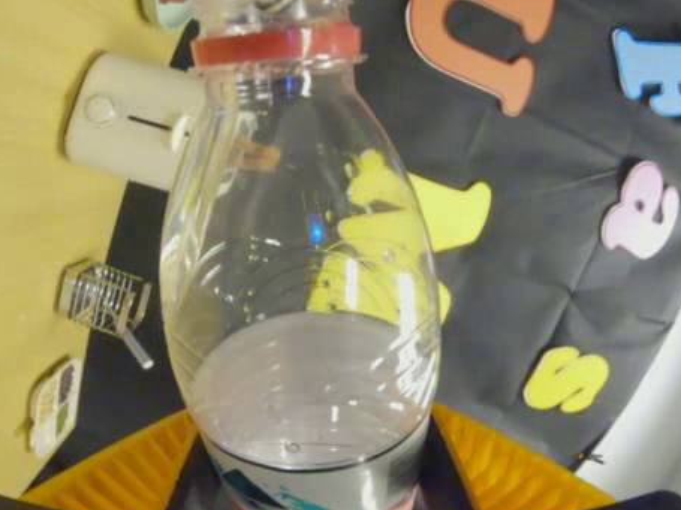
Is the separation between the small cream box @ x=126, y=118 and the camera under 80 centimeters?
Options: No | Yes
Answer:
Yes
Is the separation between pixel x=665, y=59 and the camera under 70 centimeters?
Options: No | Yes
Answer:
No
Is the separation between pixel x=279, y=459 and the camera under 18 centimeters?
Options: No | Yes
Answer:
Yes
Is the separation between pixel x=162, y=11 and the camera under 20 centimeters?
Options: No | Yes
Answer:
No
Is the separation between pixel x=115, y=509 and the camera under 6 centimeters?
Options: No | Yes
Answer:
No
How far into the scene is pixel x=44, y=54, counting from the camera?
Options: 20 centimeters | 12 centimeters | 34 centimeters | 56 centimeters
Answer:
34 centimeters
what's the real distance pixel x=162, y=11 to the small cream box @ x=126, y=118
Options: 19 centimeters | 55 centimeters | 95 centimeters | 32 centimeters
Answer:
19 centimeters
